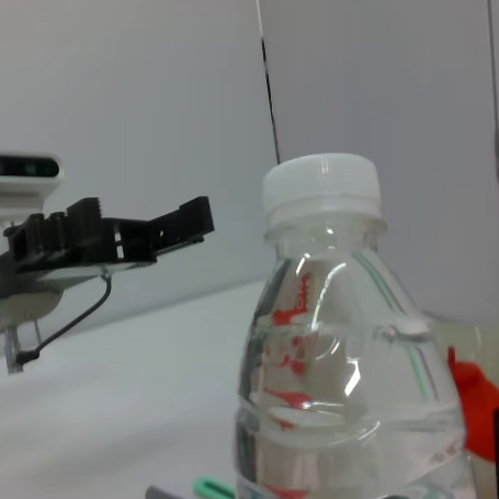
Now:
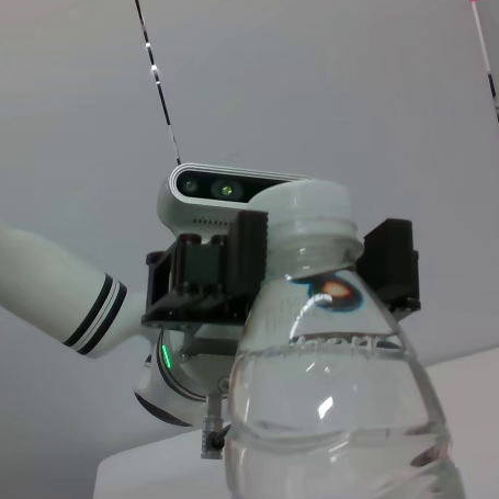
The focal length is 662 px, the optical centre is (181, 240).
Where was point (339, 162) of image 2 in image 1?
[134, 115]
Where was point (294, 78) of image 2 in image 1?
[97, 31]
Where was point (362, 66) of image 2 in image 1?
[158, 28]
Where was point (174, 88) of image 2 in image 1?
out of view
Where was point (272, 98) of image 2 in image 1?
[76, 47]
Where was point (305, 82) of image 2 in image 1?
[107, 36]
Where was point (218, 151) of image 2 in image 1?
[22, 93]
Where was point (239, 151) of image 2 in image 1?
[42, 95]
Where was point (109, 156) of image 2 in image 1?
out of view
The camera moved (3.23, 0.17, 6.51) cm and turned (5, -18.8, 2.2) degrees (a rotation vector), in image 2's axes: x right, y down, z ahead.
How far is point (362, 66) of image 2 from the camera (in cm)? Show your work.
Same point in image 1: (158, 28)
Lens distortion: small
Corrected for the turn = (158, 28) rotated by (-5, 18.8, -2.2) degrees = (372, 80)
Shift in y = 80 - 66 = 14 px
Pixels from centre = 80 - 240 = -160 px
Depth = (focal length · move down - pixels from centre · move ahead) / shift = (662 · 0.17 - (-160) · 6.51) / 14 = (112.54 - (-1041.6)) / 14 = 1154.14 / 14 = 82.4 cm
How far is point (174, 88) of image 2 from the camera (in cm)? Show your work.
Same point in image 1: out of view, so can't triangulate
Estimated depth ≈ 81.7 cm
